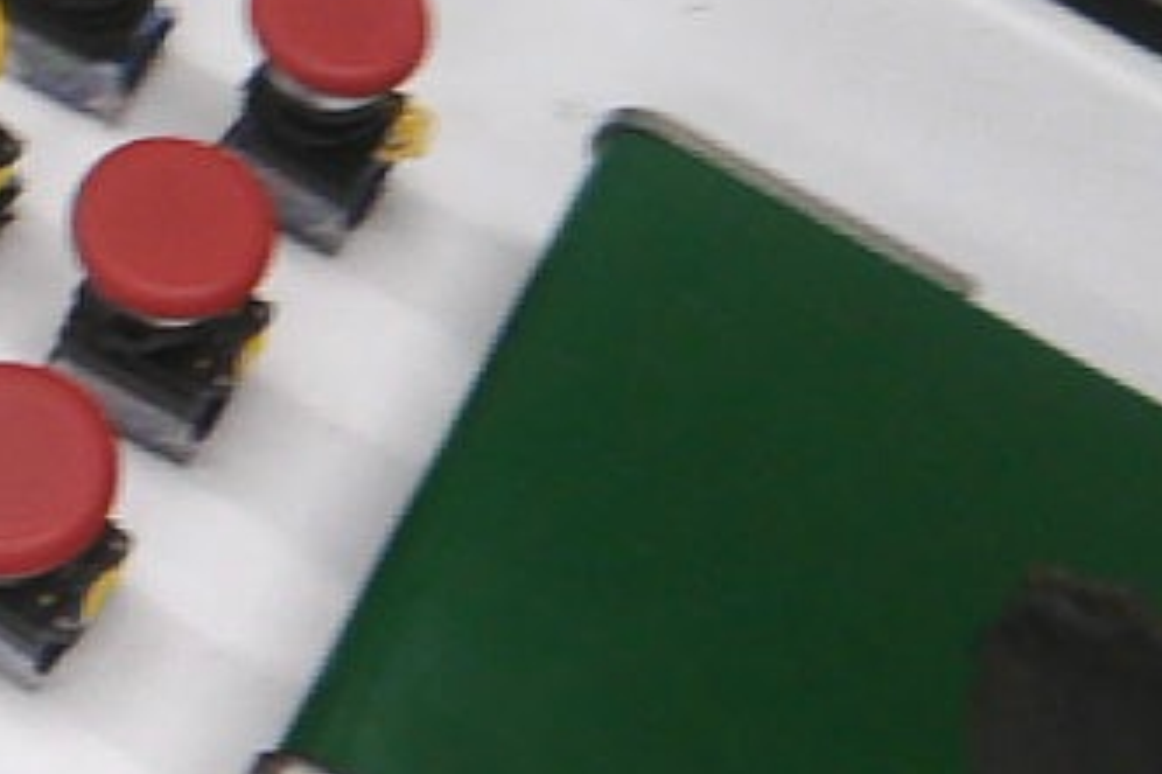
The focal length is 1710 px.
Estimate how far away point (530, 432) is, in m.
0.313
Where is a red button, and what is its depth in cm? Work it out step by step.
Location: (8, 460)
Edges: (3, 365), (3, 579)
Span in the image = 579 - 365 = 214 px
Real span ~ 3.7 cm
Distance from the camera = focal length * real span / span in the image = 1710 * 3.7 / 214 = 29.6 cm
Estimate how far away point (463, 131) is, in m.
0.421
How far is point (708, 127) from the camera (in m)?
0.435
